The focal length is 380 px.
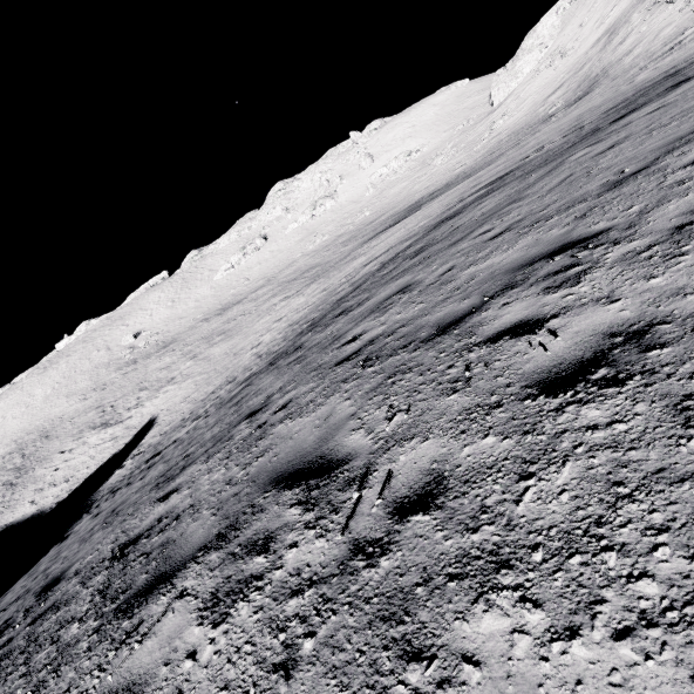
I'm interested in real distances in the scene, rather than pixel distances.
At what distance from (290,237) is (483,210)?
197ft

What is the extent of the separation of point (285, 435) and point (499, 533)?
3.40 meters

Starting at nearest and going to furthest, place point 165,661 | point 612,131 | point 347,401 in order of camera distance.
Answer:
1. point 165,661
2. point 347,401
3. point 612,131

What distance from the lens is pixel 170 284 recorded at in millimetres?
76095

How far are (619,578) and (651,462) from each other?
591mm

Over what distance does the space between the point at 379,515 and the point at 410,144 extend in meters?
71.9

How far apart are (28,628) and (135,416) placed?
33.2m

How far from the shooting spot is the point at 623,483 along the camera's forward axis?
173 centimetres

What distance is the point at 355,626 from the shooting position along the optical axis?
190cm

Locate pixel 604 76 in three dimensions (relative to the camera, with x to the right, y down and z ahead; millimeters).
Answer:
(22935, -24121, 32965)

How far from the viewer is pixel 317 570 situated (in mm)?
2378

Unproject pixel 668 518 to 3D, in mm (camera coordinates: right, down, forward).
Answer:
(1288, 685, 1509)

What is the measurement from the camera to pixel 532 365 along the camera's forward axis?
295 cm

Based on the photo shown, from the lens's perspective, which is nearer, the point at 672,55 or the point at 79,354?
the point at 672,55

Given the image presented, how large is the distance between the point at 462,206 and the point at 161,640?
16.4 m

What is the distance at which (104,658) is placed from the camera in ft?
9.45

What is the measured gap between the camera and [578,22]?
45710 mm

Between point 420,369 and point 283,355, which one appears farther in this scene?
point 283,355

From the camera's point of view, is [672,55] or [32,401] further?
[32,401]

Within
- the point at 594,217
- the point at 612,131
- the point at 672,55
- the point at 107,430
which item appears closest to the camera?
the point at 594,217

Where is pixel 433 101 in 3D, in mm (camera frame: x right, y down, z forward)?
(16493, -47093, 70980)

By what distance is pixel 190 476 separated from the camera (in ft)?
20.6

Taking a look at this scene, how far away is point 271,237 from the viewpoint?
237 feet
